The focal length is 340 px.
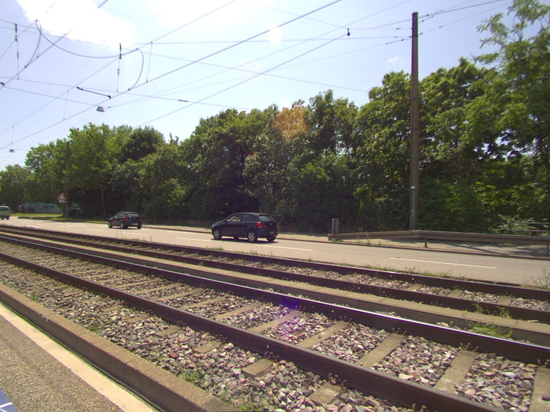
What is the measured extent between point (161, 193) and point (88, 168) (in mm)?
21085

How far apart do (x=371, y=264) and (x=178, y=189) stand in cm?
2799

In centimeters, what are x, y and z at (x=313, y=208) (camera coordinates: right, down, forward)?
(249, 14, 2268)

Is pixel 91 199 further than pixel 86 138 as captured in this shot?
Yes

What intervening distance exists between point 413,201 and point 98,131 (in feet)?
159

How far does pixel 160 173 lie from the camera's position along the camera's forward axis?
3762 centimetres

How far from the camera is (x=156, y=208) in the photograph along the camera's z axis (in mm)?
36818

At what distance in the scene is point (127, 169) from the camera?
45480 millimetres

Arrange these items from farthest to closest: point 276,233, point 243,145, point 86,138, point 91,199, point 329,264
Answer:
point 91,199
point 86,138
point 243,145
point 276,233
point 329,264

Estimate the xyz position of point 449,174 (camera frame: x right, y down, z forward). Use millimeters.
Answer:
(10829, -1902, 22341)

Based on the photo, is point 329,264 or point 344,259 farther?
point 344,259

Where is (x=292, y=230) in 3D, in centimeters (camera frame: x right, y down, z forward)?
(79, 109, 1591)

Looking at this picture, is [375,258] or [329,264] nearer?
[329,264]

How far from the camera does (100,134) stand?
5157 cm

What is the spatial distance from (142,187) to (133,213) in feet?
11.3

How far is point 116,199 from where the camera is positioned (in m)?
45.4

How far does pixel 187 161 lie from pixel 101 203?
27.7m

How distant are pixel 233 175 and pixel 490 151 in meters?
19.0

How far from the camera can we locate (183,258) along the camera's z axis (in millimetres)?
10761

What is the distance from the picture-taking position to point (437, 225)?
58.6 ft

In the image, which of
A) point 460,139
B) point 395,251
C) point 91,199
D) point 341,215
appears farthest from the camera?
point 91,199

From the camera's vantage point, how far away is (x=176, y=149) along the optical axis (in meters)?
40.8

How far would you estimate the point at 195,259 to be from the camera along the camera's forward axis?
1049cm
